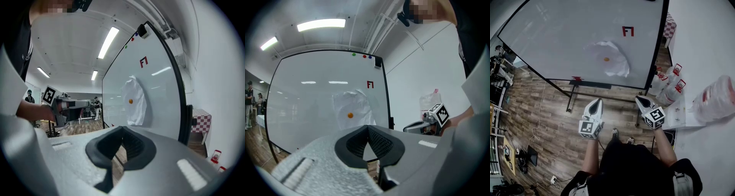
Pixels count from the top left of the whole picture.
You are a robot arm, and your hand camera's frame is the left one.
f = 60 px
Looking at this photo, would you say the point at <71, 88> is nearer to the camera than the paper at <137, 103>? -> no
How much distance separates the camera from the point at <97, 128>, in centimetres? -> About 254.7 centimetres from the camera.
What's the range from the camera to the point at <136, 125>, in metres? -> The depth is 0.294 metres.
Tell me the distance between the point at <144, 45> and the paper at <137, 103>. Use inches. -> Estimated: 14.0 inches.
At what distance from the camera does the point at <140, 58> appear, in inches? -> Roughly 12.2 inches.
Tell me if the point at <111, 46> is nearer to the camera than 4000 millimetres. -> yes
